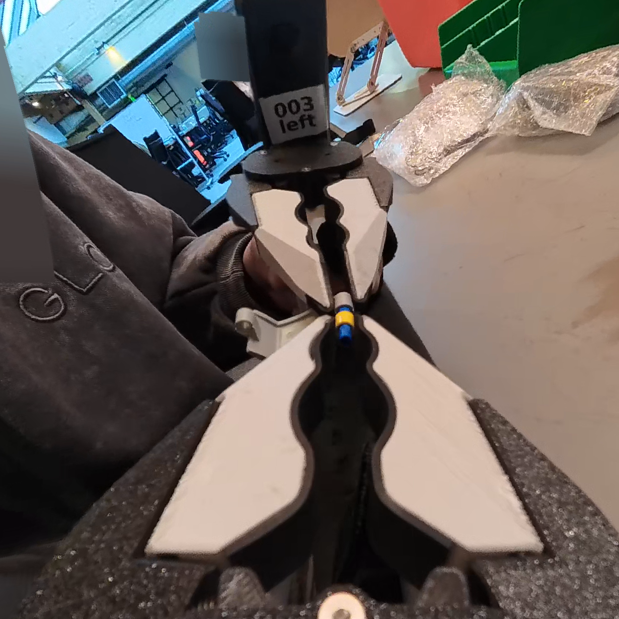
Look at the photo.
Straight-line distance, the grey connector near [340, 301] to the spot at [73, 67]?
They're about 690.7 centimeters apart.
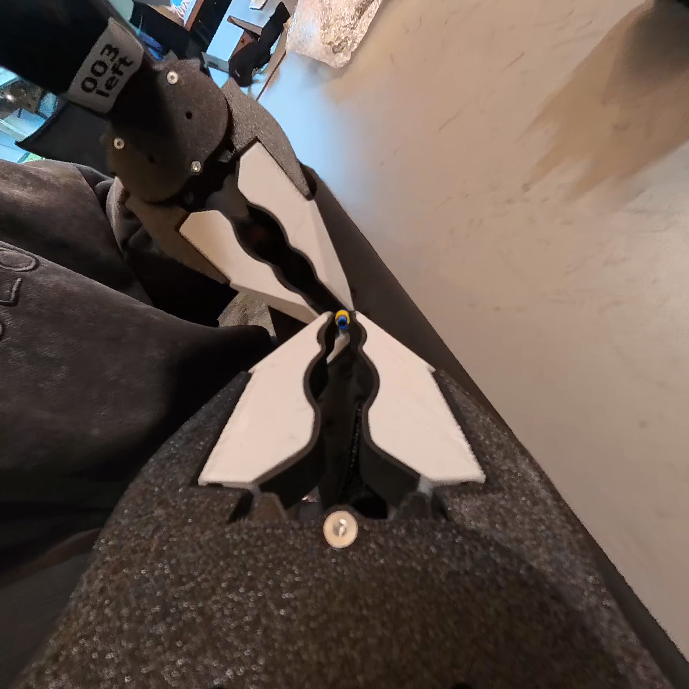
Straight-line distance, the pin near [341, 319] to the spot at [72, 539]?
They're about 19.7 centimeters apart.
